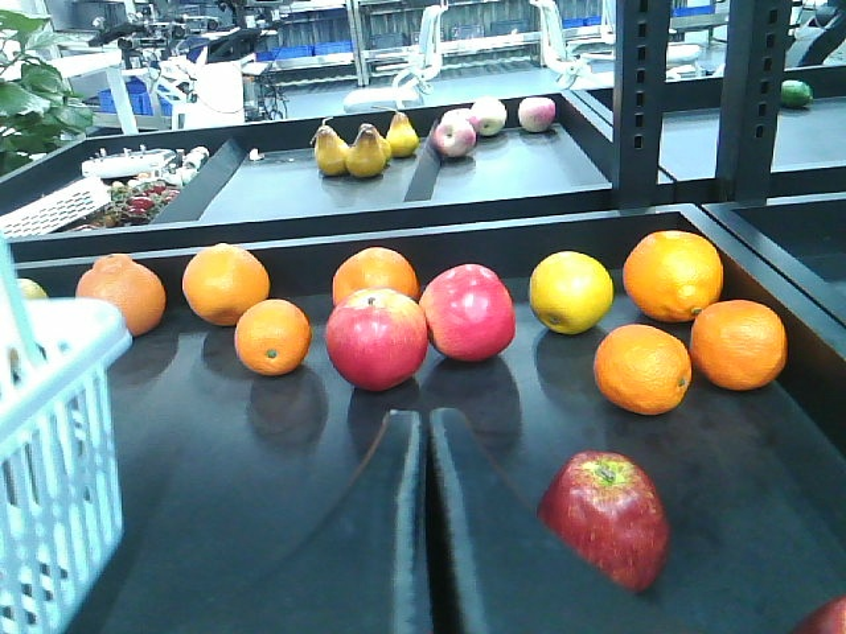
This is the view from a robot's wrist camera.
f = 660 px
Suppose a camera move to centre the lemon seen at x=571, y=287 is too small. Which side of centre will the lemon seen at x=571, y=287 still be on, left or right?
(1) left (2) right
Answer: (2) right
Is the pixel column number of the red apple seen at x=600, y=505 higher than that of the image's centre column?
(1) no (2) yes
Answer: (2) yes
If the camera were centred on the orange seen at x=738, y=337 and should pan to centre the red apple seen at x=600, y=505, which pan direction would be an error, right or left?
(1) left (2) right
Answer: (2) right
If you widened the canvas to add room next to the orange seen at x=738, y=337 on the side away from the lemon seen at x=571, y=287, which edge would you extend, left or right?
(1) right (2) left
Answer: (1) right
